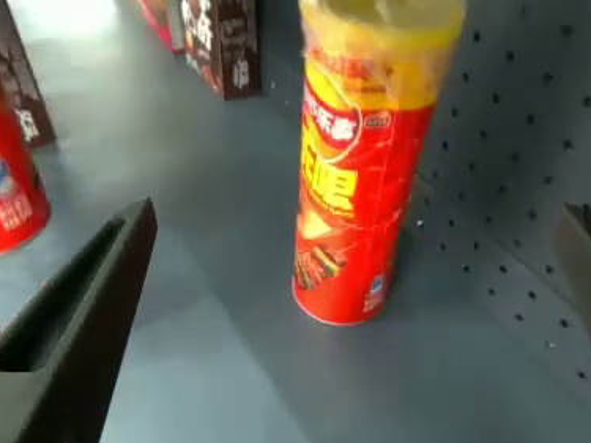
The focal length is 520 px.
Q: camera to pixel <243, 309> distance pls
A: 14.3 inches
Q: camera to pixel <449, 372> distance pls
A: 12.8 inches
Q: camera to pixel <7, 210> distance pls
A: 9.9 inches
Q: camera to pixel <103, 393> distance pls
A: 3.6 inches
